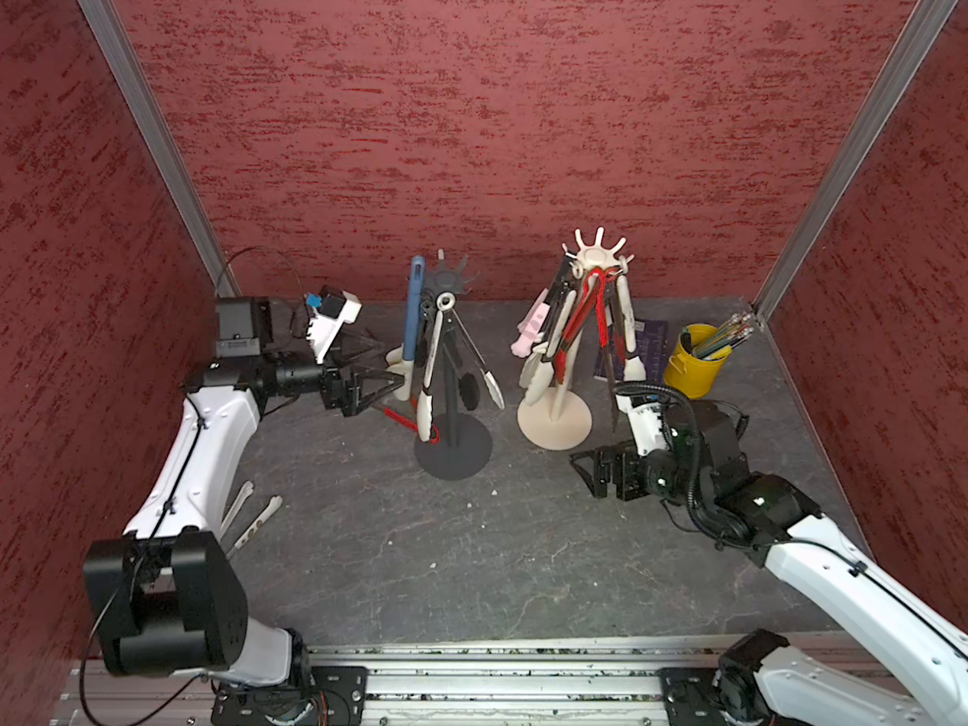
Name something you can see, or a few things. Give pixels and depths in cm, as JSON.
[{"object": "red looped long steel tongs", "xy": [605, 278], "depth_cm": 72.3}, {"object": "small red silicone tongs", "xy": [599, 275], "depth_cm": 70.4}, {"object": "scalloped steel serving tongs", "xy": [538, 368], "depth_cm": 82.2}, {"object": "pink handled tweezers tongs", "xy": [530, 330], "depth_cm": 80.0}, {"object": "cream utensil rack stand", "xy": [554, 420], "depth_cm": 103.8}, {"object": "purple book", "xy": [653, 340], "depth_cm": 116.0}]
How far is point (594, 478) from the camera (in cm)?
69.4
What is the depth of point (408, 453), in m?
1.000
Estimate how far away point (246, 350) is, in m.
0.646
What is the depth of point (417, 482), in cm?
96.3
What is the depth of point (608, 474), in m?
0.700
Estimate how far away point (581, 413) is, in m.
1.050
